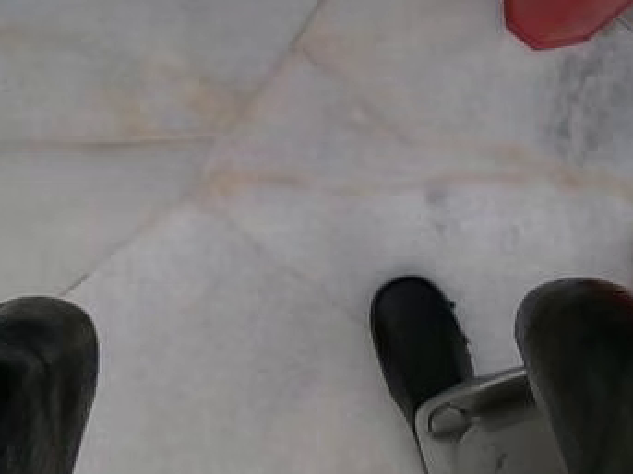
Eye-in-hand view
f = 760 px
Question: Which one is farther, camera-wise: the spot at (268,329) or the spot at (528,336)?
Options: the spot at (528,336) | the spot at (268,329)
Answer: the spot at (268,329)

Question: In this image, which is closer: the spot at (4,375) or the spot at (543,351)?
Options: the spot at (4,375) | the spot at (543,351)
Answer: the spot at (4,375)

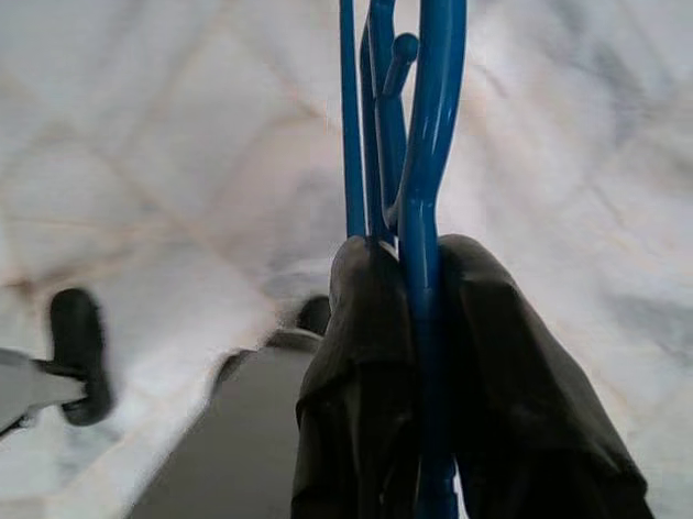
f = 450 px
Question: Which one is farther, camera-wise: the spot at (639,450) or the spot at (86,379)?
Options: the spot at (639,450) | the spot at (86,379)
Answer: the spot at (639,450)

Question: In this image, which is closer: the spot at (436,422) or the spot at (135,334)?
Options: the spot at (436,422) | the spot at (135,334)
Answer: the spot at (436,422)

